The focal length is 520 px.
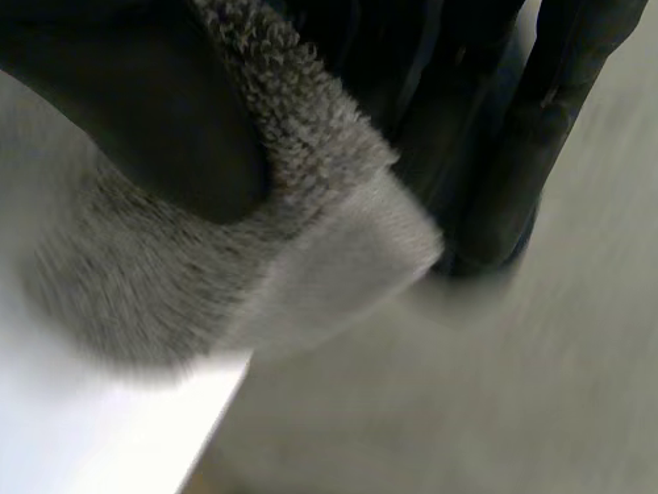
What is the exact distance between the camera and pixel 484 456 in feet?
2.94

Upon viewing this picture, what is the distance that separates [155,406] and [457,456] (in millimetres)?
785

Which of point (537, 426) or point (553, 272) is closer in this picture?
point (553, 272)

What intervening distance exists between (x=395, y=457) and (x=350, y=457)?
9.1 centimetres

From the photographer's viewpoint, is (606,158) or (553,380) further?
(553,380)

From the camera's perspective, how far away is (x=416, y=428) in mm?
907

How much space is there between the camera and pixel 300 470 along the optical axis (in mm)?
1077

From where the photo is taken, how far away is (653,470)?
806 mm

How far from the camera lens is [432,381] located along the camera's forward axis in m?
0.84

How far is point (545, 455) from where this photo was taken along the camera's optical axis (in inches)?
33.59

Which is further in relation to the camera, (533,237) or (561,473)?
(561,473)

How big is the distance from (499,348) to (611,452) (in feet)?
0.86

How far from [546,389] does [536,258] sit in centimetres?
23.2

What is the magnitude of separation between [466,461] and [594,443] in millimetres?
216

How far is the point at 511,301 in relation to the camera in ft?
2.38

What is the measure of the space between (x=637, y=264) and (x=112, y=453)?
641mm

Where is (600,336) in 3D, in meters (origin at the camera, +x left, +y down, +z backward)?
(-0.373, 0.123, -0.712)

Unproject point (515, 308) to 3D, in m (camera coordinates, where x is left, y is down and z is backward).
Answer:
(-0.261, 0.087, -0.728)

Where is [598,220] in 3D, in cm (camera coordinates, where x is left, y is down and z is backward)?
(-32.8, -3.2, -63.3)

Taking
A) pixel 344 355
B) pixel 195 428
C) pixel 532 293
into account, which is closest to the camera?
pixel 195 428

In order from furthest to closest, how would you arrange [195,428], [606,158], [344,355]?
[344,355] → [606,158] → [195,428]

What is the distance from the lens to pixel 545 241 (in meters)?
0.67

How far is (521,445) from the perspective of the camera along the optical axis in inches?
33.79
